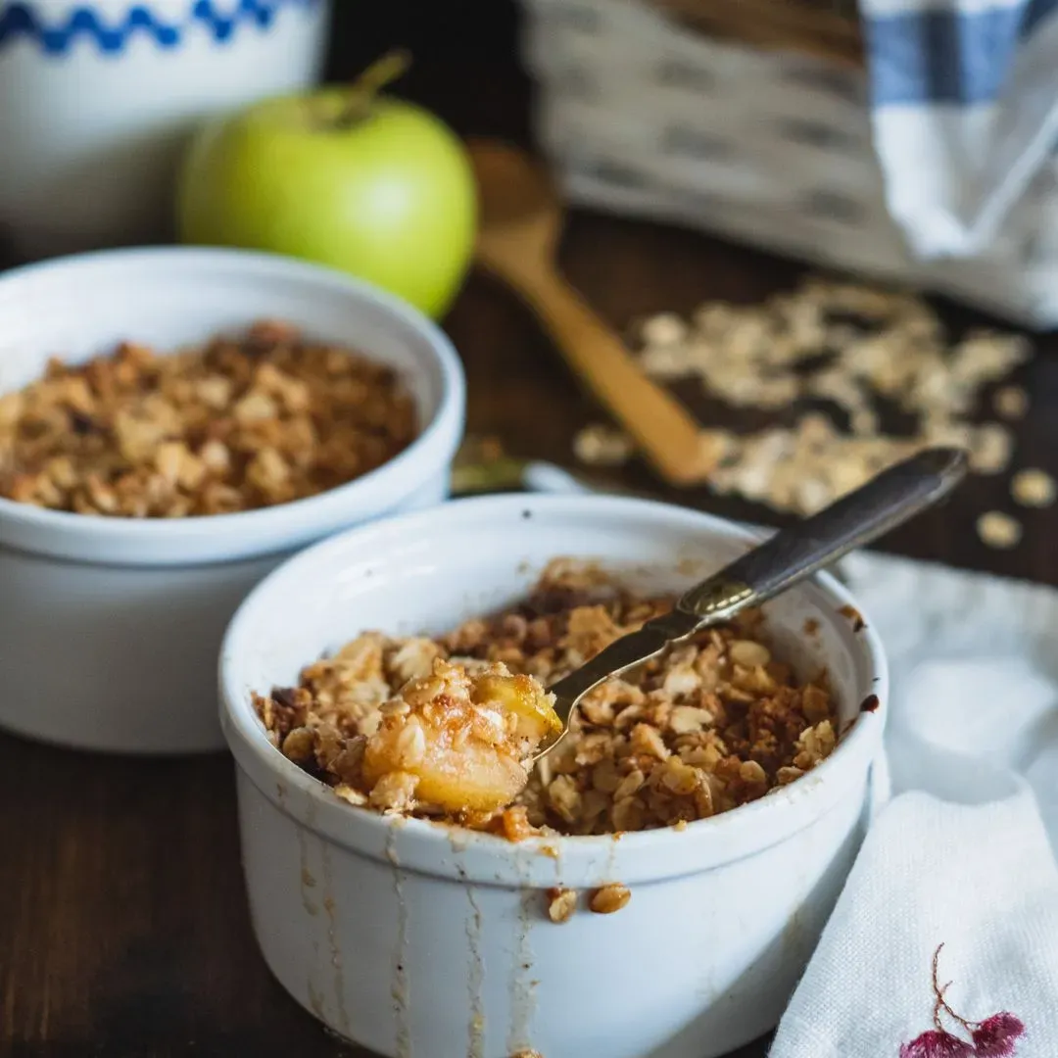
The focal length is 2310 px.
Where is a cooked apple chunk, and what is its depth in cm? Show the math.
Location: (460, 739)
Endpoints: (362, 770), (552, 706)
Apparent span = √((552 - 362)² + (770 - 706)²) = 200 px
True span ≈ 3.2 cm
Distance = focal length × true span / apparent span = 2310 × 3.2 / 200 = 37.0 cm
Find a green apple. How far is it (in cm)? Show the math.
Location: (339, 189)
Endpoints: (186, 156), (474, 219)
Apparent span = √((474 - 186)² + (219 - 156)²) = 295 px
True span ≈ 6.9 cm
Distance = focal length × true span / apparent span = 2310 × 6.9 / 295 = 54.0 cm
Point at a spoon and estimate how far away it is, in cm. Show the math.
Location: (770, 568)
Endpoints: (536, 758), (964, 454)
Apparent span = √((964 - 536)² + (758 - 454)²) = 525 px
True span ≈ 9.4 cm
Distance = focal length × true span / apparent span = 2310 × 9.4 / 525 = 41.4 cm
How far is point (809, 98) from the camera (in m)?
0.572
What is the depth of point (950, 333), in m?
0.585
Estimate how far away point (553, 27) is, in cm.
60.2
